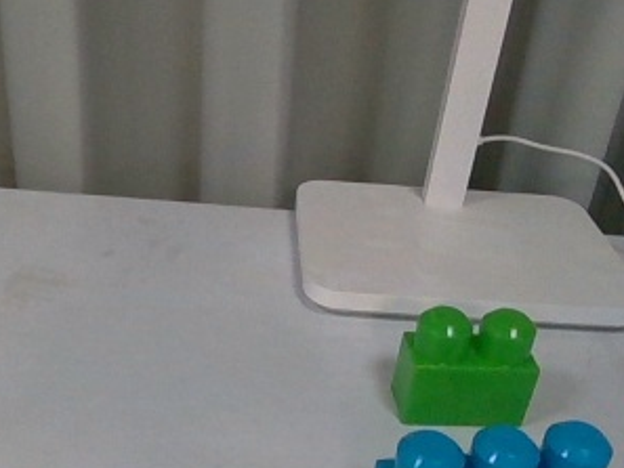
Q: What distance separates the green two-stud brick @ column 469, row 366 from the camera, in inches? Answer in a sentence.
A: The camera is 16.2 inches from the green two-stud brick @ column 469, row 366.
Q: How much distance lies between the green two-stud brick @ column 469, row 366 and the point at column 167, row 192, point to point, in inches? Tell me briefly.
A: Estimated: 14.4 inches.
Q: At what distance from the camera does the point at column 110, row 307 appear, in inches? Tell me briefly.
A: 19.8 inches from the camera.
